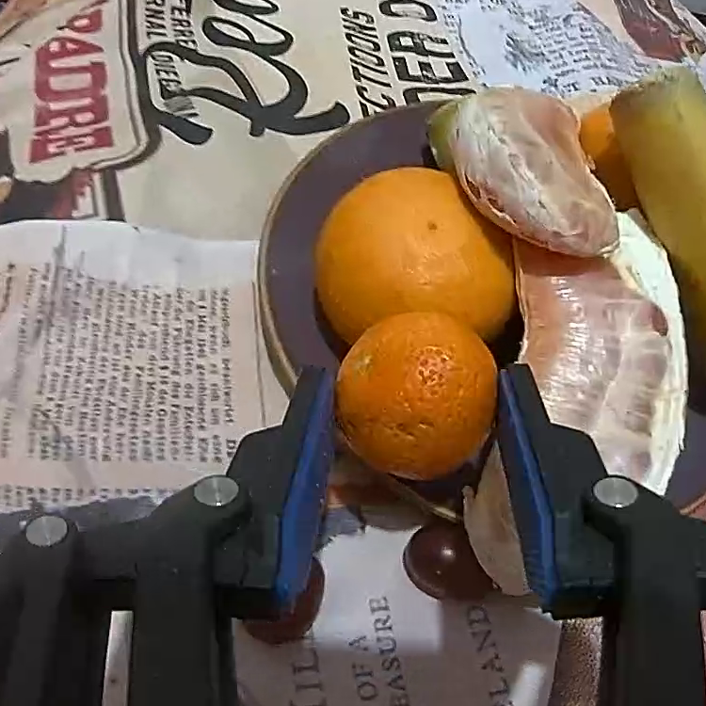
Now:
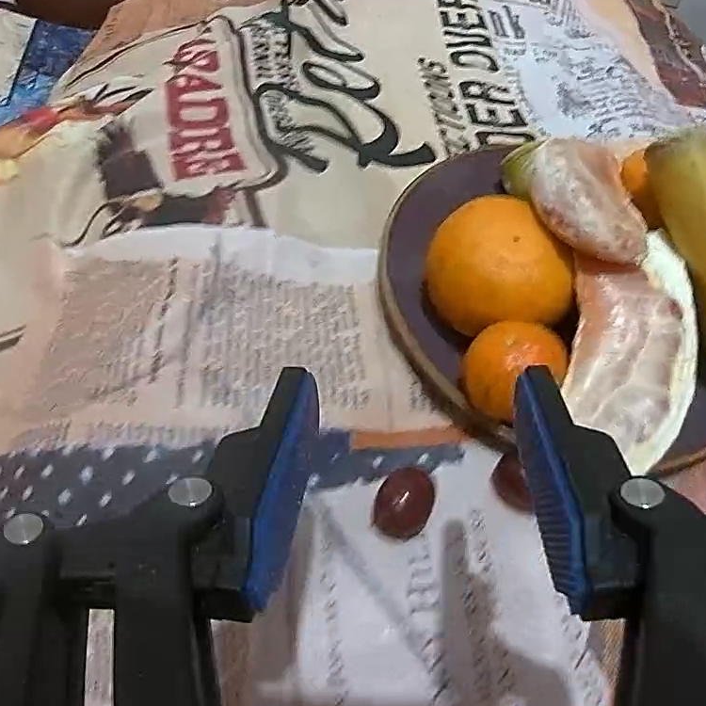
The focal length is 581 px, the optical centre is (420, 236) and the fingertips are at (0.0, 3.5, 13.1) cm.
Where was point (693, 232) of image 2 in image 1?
[679, 206]
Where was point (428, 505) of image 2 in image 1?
[313, 599]
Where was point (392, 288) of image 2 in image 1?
[269, 295]
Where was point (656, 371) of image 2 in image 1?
[632, 410]
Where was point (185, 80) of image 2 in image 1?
[60, 44]
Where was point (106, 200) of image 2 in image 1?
out of view
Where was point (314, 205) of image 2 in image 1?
[189, 186]
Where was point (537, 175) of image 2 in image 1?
[463, 136]
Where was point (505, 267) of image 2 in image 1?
[416, 265]
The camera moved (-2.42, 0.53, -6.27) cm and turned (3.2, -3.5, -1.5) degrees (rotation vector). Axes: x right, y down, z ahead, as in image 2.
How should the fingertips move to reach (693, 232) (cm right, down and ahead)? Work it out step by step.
Match in image 1: (679, 206)
Lens distortion: too large to triangulate
Depth by eye ~ 22.5 cm
Right of the camera ~ 11.5 cm
Down from the camera ~ -0.2 cm
From the fingertips = (right, down, depth) - fingertips = (11.5, -0.2, 22.5) - (0.0, 3.5, 13.1) = (11.5, -3.7, 9.4) cm
Between the fingers? no
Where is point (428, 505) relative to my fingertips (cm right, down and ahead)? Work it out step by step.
Match in image 1: (313, 599)
Lens distortion: too large to triangulate
Depth by eye ~ 18.0 cm
Right of the camera ~ 0.3 cm
Down from the camera ~ 9.0 cm
From the fingertips = (right, down, depth) - fingertips = (0.3, 9.0, 18.0) - (0.0, 3.5, 13.1) = (0.3, 5.5, 4.9) cm
Between the fingers? no
